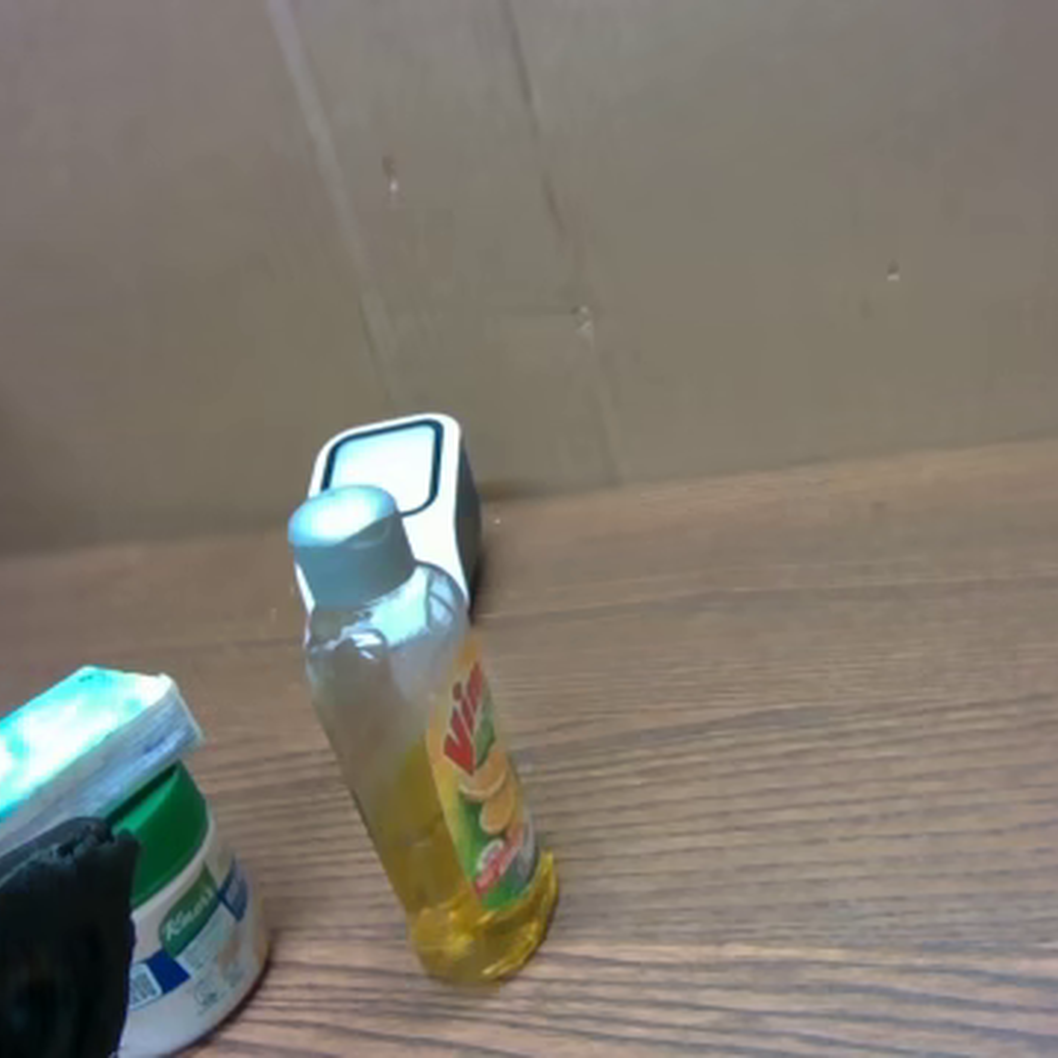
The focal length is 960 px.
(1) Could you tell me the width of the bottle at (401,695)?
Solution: Roughly 4.6 cm
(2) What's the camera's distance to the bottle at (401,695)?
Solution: Roughly 26.4 cm
